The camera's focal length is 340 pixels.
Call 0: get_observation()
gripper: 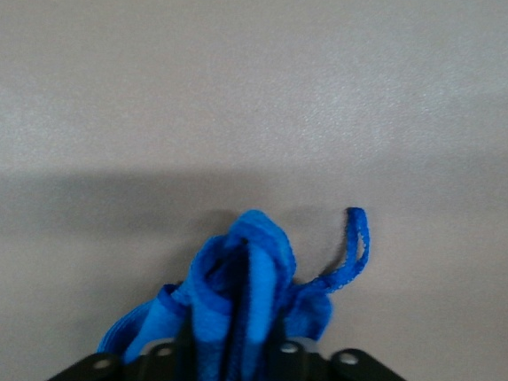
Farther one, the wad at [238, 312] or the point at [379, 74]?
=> the point at [379, 74]
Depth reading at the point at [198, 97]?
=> around 14.8cm
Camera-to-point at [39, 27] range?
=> around 14.3cm
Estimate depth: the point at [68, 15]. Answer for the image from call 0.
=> around 14.3cm
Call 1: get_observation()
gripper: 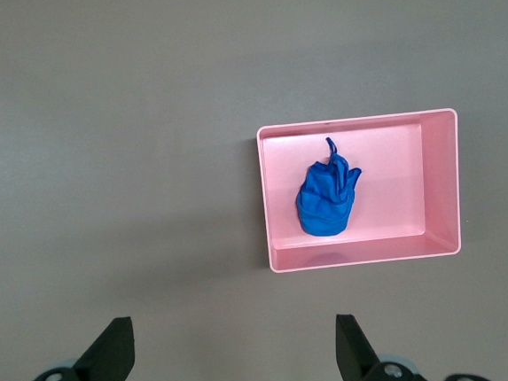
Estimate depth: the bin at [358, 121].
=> around 56.6cm
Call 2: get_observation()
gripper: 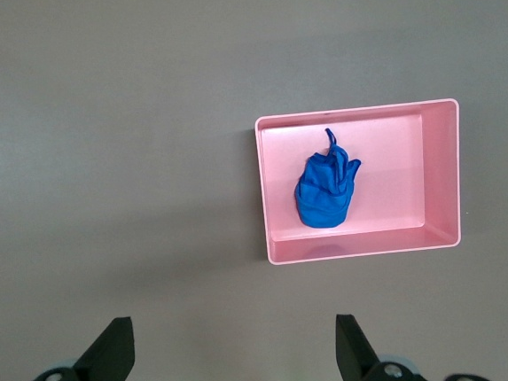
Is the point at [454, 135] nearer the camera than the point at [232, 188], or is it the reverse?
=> the point at [454, 135]
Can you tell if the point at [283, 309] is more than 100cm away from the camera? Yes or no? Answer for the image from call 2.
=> no
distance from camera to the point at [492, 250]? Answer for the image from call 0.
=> around 15.8cm
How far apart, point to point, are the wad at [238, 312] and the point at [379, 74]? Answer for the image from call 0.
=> around 11.5cm
